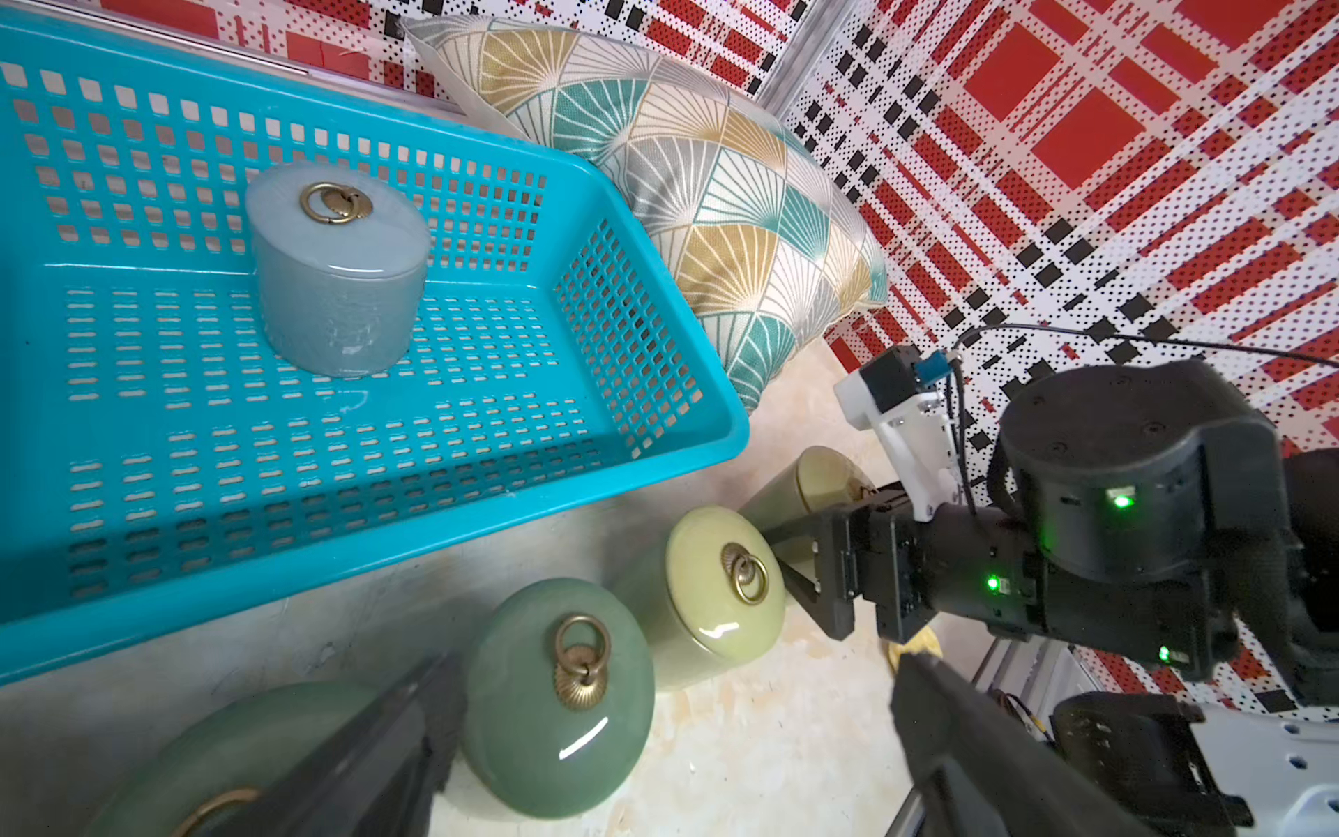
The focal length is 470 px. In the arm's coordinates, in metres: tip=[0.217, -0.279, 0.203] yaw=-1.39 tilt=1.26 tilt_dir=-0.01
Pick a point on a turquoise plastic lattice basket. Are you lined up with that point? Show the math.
Turquoise plastic lattice basket: pixel (216, 480)
Spot straight below the gripper: (518, 759)
Error right in the image ≈ -0.150 m
Error up in the image ≈ 0.106 m
Image right, in the arm's axes = (cos(yaw), sin(yaw)) = (cos(-1.39), sin(-1.39)) = (0.180, -0.984)
Image up, in the arm's axes = (-sin(yaw), cos(yaw)) = (0.984, 0.180)
Move = error right × image right + error up × image up = -0.150 × (0.180, -0.984) + 0.106 × (0.984, 0.180) = (0.077, 0.167) m
Goal = tip + move = (0.217, -0.279) + (0.077, 0.167) = (0.294, -0.112) m
Distance to move = √(0.077² + 0.167²) = 0.184 m
Lined up (within 0.02 m)? 0.184 ≥ 0.02, so no
